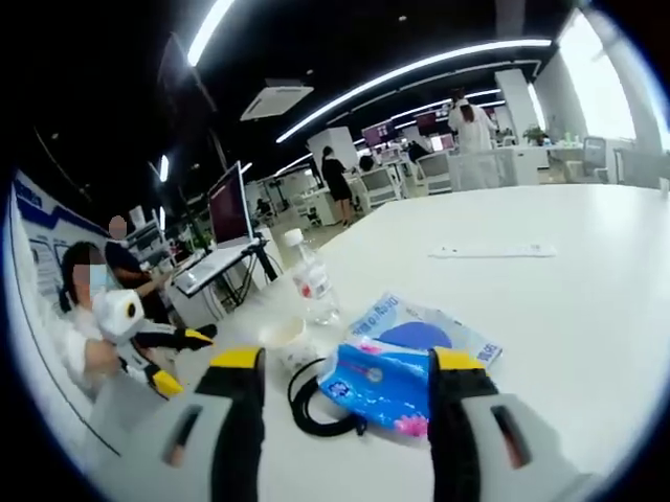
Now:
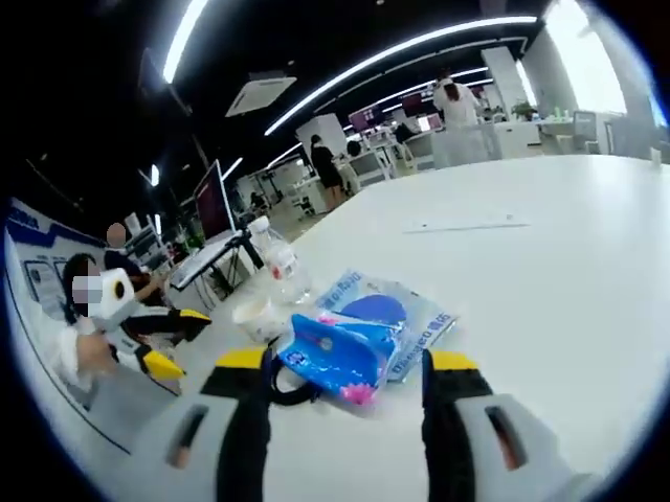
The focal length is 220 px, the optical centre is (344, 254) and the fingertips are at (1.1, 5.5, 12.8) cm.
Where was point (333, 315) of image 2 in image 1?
[375, 342]
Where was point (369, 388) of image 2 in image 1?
[424, 421]
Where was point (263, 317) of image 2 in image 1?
[296, 343]
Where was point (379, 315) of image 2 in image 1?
[423, 343]
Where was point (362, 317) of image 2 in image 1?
[405, 345]
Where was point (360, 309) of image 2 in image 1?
[401, 335]
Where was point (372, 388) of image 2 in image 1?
[427, 420]
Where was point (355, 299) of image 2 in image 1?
[394, 325]
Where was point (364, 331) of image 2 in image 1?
[416, 361]
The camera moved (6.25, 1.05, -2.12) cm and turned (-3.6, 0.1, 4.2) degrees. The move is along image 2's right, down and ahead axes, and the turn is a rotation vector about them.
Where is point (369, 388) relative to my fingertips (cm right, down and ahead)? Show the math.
Same point in image 1: (424, 421)
Lens distortion: too large to triangulate
Depth by eye ≈ 17.9 cm
Right of the camera ≈ 2.3 cm
Down from the camera ≈ 12.7 cm
From the fingertips = (right, down, depth) - fingertips = (2.3, 12.7, 17.9) - (1.1, 5.5, 12.8) = (1.2, 7.2, 5.1) cm
Would closing now pinch that exact spot? no
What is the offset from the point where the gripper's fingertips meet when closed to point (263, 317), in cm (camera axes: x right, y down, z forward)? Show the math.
Same point in image 1: (296, 343)
Lens distortion: too large to triangulate
Depth by eye ≈ 28.1 cm
Right of the camera ≈ -11.3 cm
Down from the camera ≈ 8.8 cm
From the fingertips = (right, down, depth) - fingertips = (-11.3, 8.8, 28.1) - (1.1, 5.5, 12.8) = (-12.4, 3.3, 15.3) cm
Would closing now pinch that exact spot? no
